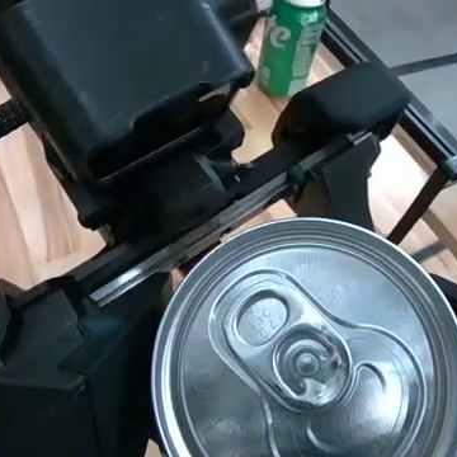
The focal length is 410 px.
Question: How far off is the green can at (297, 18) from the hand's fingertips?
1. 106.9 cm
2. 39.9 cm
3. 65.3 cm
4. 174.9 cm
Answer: 2

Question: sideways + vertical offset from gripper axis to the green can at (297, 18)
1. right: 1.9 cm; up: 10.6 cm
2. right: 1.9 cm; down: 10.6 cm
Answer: 1

